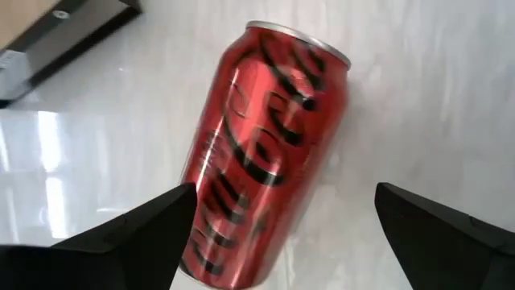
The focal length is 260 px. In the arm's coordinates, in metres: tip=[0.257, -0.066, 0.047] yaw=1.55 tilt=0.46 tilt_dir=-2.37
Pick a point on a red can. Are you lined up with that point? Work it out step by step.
Red can: pixel (261, 157)
Where the gripper would land: (284, 192)
Offset right in the picture ~ -0.008 m
Offset up in the picture ~ 0.015 m
Picture right, in the arm's axes = (cos(yaw), sin(yaw)) = (cos(1.55), sin(1.55)) = (0.021, 1.000)
Picture up, in the arm's axes = (-sin(yaw), cos(yaw)) = (-1.000, 0.021)
Move = offset right * picture right + offset up * picture up = -0.008 * (0.021, 1.000) + 0.015 * (-1.000, 0.021) = (-0.015, -0.008) m
Target = tip + move = (0.257, -0.066) + (-0.015, -0.008) = (0.242, -0.074) m
Distance to move = sqrt((-0.015)**2 + (-0.008)**2) = 0.017 m
Lined up (within 0.02 m)? 0.017 < 0.02, so yes
